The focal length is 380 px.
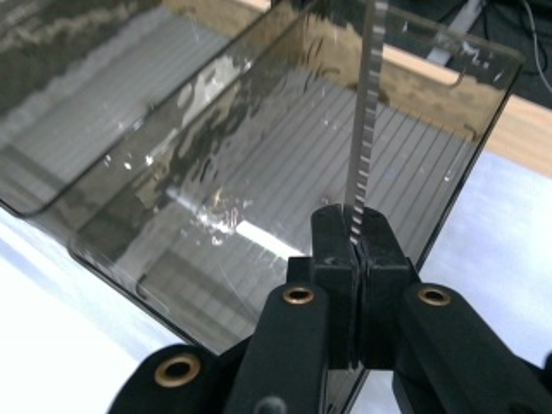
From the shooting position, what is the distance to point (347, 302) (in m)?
0.077

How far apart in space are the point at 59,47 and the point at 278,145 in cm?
20.4

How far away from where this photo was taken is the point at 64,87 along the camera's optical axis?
344mm

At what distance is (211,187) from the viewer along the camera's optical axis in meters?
0.285

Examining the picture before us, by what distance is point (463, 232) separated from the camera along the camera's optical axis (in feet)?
0.843

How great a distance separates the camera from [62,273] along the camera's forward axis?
26.6 centimetres

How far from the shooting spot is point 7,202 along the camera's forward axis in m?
0.289

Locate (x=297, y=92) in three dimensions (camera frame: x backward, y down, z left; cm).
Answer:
(-32.9, -10.1, -2.0)

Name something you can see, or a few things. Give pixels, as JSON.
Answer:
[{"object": "knife", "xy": [366, 111]}]

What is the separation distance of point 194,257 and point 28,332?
0.362 ft

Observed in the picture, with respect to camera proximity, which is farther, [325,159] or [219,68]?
[325,159]

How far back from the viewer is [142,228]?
25.6cm

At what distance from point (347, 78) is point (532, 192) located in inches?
7.07

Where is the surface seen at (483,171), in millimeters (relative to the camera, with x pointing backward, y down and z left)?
(-279, -28, -162)

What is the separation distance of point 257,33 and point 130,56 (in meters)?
0.160

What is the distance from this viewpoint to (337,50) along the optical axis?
325 millimetres

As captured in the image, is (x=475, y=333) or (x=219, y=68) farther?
(x=219, y=68)
